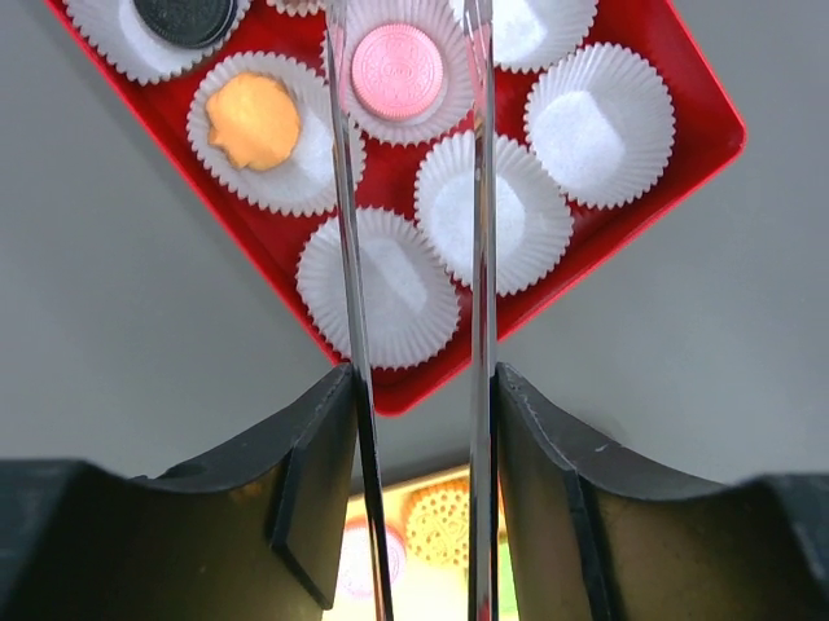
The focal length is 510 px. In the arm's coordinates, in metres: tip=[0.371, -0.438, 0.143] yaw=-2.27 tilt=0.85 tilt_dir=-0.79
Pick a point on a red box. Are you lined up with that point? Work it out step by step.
Red box: pixel (706, 110)
Going straight down, the gripper lands at: (405, 346)
Gap right in the picture: about 0.131 m
Gap up in the picture: about 0.106 m
Picture right, in the arm's axes = (cos(yaw), sin(yaw)) = (cos(-2.27), sin(-2.27)) = (-0.644, -0.765)
Picture up, in the arm's axes = (-sin(yaw), cos(yaw)) = (0.765, -0.644)
Move = gap right * picture right + gap up * picture up = 0.131 * (-0.644, -0.765) + 0.106 * (0.765, -0.644) = (-0.003, -0.168) m
New position = tip + move = (0.371, -0.438) + (-0.003, -0.168) = (0.368, -0.606) m
Length of the move = sqrt((-0.003)^2 + (-0.168)^2) = 0.168 m
Lined up (within 0.02 m)? 0.168 >= 0.02, so no
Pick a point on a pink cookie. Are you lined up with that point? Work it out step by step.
Pink cookie: pixel (398, 71)
Going straight down, the gripper lands at: (405, 346)
Gap right in the picture: about -0.003 m
Gap up in the picture: about 0.134 m
Picture right, in the arm's axes = (cos(yaw), sin(yaw)) = (cos(-2.27), sin(-2.27)) = (-0.644, -0.765)
Picture up, in the arm's axes = (-sin(yaw), cos(yaw)) = (0.765, -0.644)
Move = gap right * picture right + gap up * picture up = -0.003 * (-0.644, -0.765) + 0.134 * (0.765, -0.644) = (0.104, -0.084) m
New position = tip + move = (0.371, -0.438) + (0.104, -0.084) = (0.475, -0.522) m
Length of the move = sqrt(0.104^2 + (-0.084)^2) = 0.134 m
Lined up (within 0.02 m)? 0.134 >= 0.02, so no
